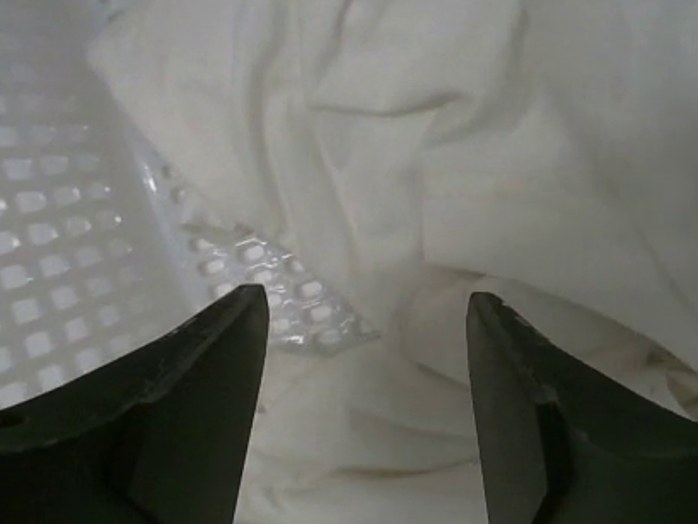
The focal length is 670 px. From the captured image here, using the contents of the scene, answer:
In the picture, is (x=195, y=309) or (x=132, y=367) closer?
(x=132, y=367)

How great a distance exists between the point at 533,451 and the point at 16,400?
0.156m

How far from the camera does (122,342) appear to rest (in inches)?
8.99

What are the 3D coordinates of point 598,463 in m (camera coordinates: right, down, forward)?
(0.024, 0.019, 0.063)

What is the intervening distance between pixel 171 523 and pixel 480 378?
0.066 m

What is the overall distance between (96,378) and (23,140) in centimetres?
14.2

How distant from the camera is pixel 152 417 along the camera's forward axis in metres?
0.090

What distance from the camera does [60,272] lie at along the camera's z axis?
0.214 metres

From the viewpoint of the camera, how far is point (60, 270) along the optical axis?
214 mm

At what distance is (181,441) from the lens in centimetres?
10.2

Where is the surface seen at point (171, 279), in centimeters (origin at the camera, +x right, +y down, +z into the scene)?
(-6.5, 0.6, 25.2)

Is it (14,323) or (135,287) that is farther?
(135,287)

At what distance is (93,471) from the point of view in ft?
0.239

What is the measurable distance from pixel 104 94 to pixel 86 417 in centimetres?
18.8

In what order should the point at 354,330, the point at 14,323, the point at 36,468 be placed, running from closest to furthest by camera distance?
the point at 36,468 → the point at 14,323 → the point at 354,330

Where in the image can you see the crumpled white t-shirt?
(664, 70)

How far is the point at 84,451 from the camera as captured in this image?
2.79 inches

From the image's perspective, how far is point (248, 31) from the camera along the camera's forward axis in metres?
0.215
